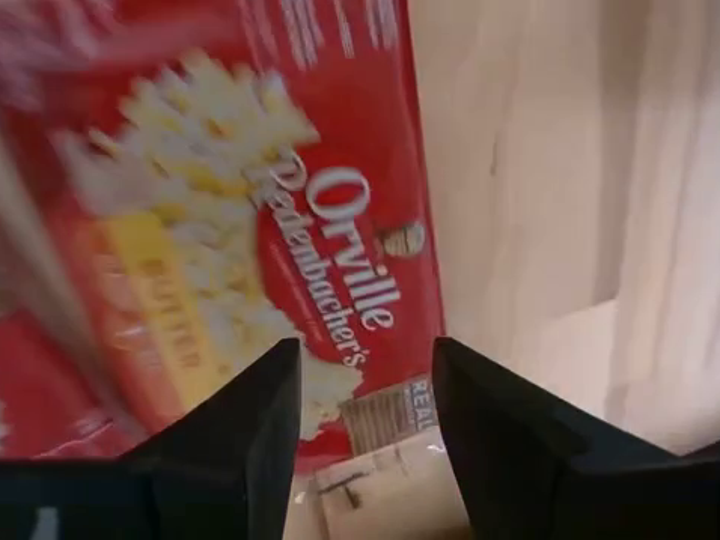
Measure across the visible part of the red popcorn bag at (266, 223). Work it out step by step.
Real span ~ 10.3 cm
Edge pixels: (58, 247), (426, 205)
Span in the image = sqrt((426 - 58)**2 + (247 - 205)**2) = 370 px
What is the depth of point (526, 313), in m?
0.196
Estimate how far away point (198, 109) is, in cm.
12.0
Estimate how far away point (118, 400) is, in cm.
14.5
